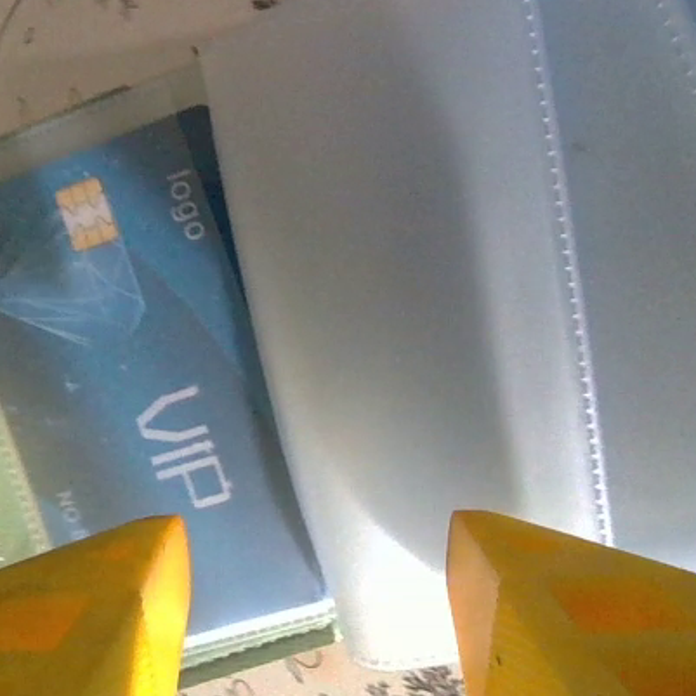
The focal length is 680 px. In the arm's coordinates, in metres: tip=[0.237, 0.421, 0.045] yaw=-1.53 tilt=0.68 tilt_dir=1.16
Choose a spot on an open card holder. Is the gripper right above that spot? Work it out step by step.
Open card holder: pixel (479, 256)
Spot straight below the gripper: (353, 521)
Gap right in the picture ≈ 0.016 m
Gap up in the picture ≈ 0.039 m
Picture right, in the arm's axes = (cos(yaw), sin(yaw)) = (cos(-1.53), sin(-1.53)) = (0.041, -0.999)
Picture up, in the arm's axes = (-sin(yaw), cos(yaw)) = (0.999, 0.041)
Move = gap right * picture right + gap up * picture up = 0.016 * (0.041, -0.999) + 0.039 * (0.999, 0.041) = (0.040, -0.014) m
Goal = tip + move = (0.237, 0.421) + (0.040, -0.014) = (0.277, 0.407) m
Distance to move = sqrt(0.040^2 + (-0.014)^2) = 0.042 m
Lined up (within 0.02 m)? 0.042 >= 0.02, so no
